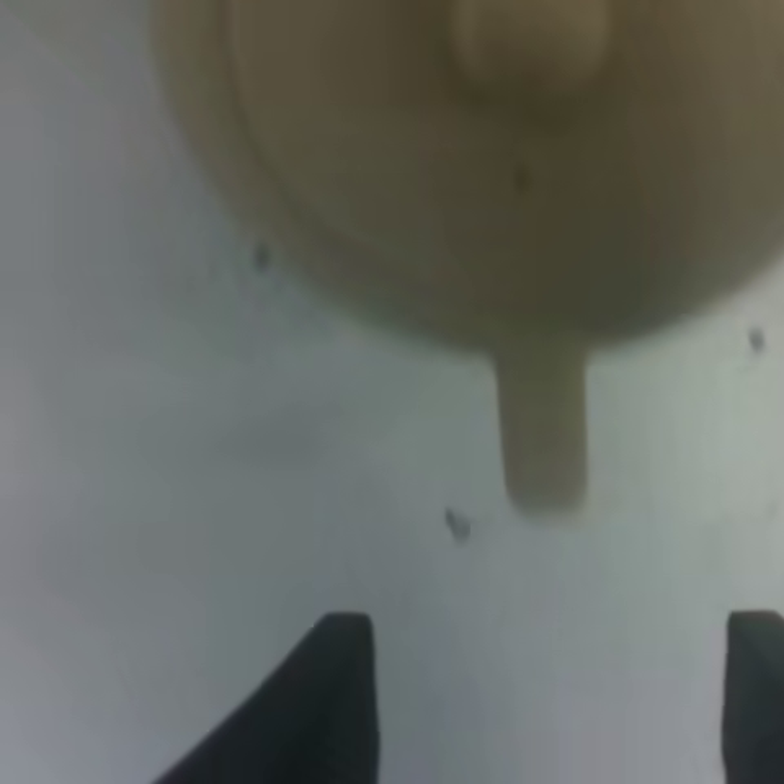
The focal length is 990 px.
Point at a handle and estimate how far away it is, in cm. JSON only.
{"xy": [539, 374], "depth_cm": 17.8}
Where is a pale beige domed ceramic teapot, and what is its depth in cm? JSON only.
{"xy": [525, 178], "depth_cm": 16.2}
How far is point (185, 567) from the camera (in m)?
0.196
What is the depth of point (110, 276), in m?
0.169
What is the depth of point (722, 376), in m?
0.177
